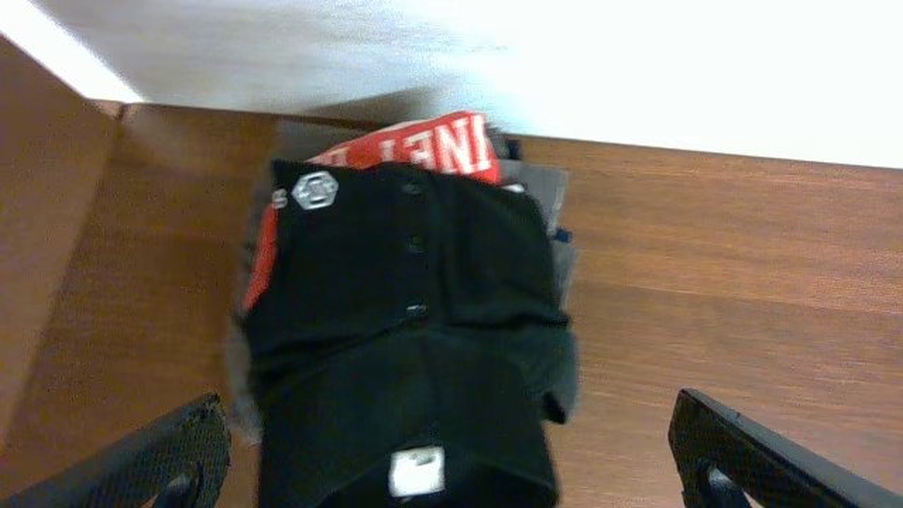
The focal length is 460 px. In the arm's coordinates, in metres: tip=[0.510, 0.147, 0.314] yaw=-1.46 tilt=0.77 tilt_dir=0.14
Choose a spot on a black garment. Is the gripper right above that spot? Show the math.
Black garment: pixel (412, 340)
Where the gripper would land: (460, 408)
Gap right in the picture ≈ -0.028 m
Gap up in the picture ≈ 0.036 m
Picture right, in the arm's axes = (cos(yaw), sin(yaw)) = (cos(-1.46), sin(-1.46)) = (0.111, -0.994)
Picture up, in the arm's axes = (-sin(yaw), cos(yaw)) = (0.994, 0.111)
Move = gap right × picture right + gap up × picture up = -0.028 × (0.111, -0.994) + 0.036 × (0.994, 0.111) = (0.033, 0.032) m
Target = tip + move = (0.510, 0.147) + (0.033, 0.032) = (0.543, 0.179) m
Length of the move = √(0.033² + 0.032²) = 0.046 m
Lined up (within 0.02 m)? 0.046 ≥ 0.02, so no
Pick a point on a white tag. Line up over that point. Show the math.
White tag: pixel (418, 464)
Where the gripper would land: (460, 408)
Gap right in the picture ≈ -0.026 m
Gap up in the picture ≈ -0.033 m
Picture right, in the arm's axes = (cos(yaw), sin(yaw)) = (cos(-1.46), sin(-1.46)) = (0.111, -0.994)
Picture up, in the arm's axes = (-sin(yaw), cos(yaw)) = (0.994, 0.111)
Move = gap right × picture right + gap up × picture up = -0.026 × (0.111, -0.994) + (-0.033) × (0.994, 0.111) = (-0.036, 0.022) m
Target = tip + move = (0.510, 0.147) + (-0.036, 0.022) = (0.474, 0.169) m
Length of the move = √((-0.036)² + 0.022²) = 0.042 m
Lined up already (within 0.02 m)? 0.042 ≥ 0.02, so no
